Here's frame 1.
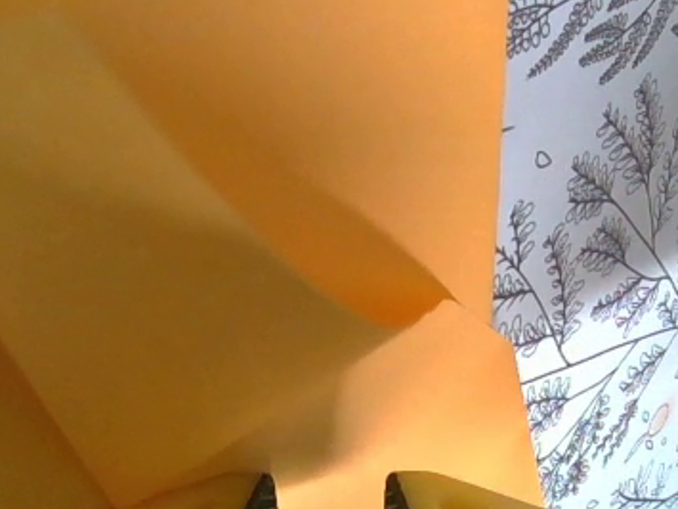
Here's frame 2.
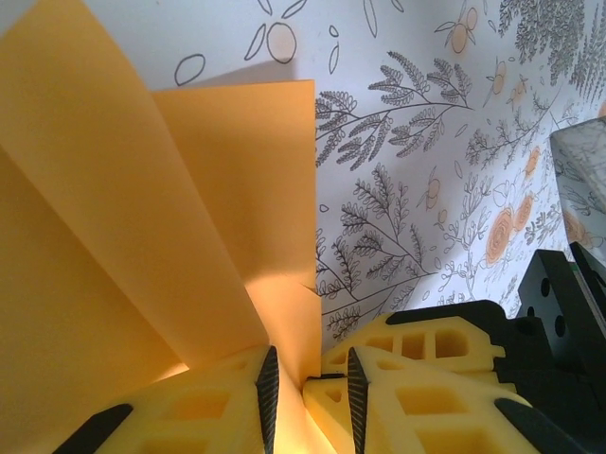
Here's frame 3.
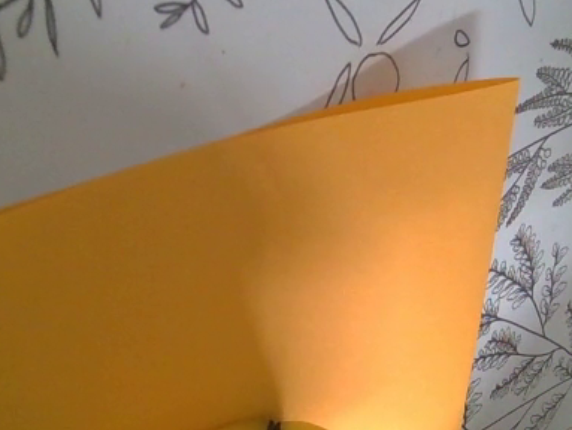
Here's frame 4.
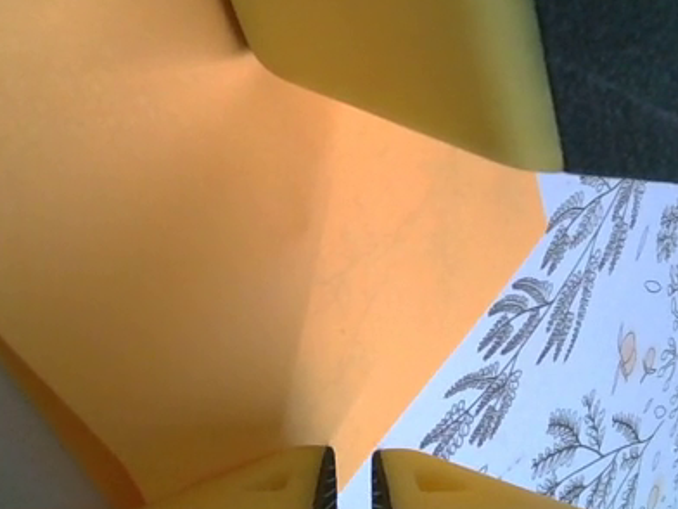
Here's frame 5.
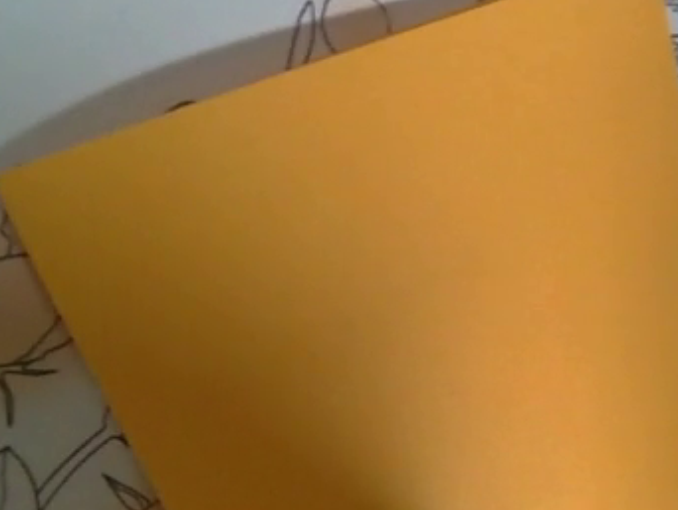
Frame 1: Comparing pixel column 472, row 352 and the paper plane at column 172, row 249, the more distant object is pixel column 472, row 352.
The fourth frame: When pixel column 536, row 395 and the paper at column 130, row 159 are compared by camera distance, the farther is pixel column 536, row 395.
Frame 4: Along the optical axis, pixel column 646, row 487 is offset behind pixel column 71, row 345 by 14.7 cm.
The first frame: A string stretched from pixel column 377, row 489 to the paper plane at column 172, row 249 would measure 5.2 cm.
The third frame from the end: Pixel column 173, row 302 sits 7.2 cm from the camera.
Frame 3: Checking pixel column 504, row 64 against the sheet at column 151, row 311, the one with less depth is the sheet at column 151, row 311.
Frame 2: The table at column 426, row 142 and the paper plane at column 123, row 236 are 12.1 cm apart.
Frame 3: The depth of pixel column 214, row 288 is 7.5 cm.
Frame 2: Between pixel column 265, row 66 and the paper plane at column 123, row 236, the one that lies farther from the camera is pixel column 265, row 66.
